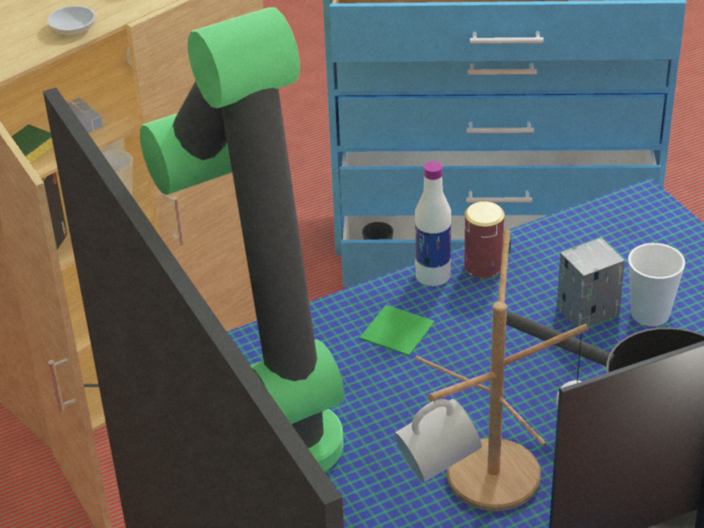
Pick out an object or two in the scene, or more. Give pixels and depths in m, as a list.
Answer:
- can (483, 240): 2.601 m
- cup (654, 281): 2.476 m

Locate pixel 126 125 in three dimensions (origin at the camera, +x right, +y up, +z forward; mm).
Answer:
(-453, 279, 3104)

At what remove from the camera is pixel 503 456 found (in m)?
2.32

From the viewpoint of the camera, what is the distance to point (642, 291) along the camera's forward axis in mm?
2503

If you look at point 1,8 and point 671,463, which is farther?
point 1,8

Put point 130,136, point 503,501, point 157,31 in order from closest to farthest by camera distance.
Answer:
point 503,501 < point 157,31 < point 130,136

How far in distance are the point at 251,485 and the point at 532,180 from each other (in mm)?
1958

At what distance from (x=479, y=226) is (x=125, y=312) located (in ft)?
2.31

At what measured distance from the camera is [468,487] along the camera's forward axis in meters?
2.27

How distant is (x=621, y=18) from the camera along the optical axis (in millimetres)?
3263

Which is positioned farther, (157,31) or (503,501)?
(157,31)

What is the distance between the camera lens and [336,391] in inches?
88.86

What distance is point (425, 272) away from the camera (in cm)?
263.4

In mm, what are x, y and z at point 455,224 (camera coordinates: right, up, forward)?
(256, 99, 3830)

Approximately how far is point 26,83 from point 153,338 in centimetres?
136.7

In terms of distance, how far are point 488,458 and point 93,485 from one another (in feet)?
3.50

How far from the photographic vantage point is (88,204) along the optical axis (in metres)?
2.13

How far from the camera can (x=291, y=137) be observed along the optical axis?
4290mm
